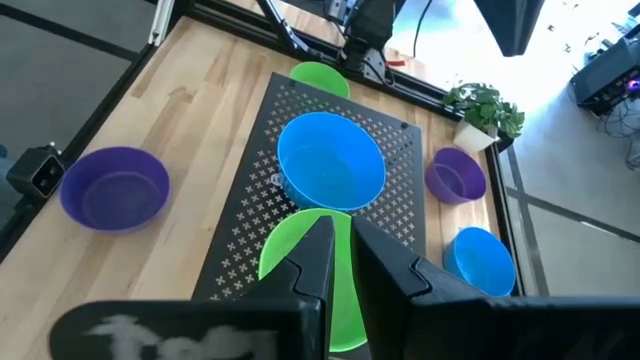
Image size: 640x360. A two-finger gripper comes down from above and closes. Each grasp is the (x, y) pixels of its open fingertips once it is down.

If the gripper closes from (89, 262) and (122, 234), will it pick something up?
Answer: No

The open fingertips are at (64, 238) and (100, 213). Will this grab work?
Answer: Yes

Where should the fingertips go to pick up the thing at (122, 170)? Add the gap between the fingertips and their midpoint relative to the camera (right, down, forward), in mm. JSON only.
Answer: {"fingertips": [[150, 188], [176, 181]], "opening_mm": 34, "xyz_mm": [-217, 9, 452]}

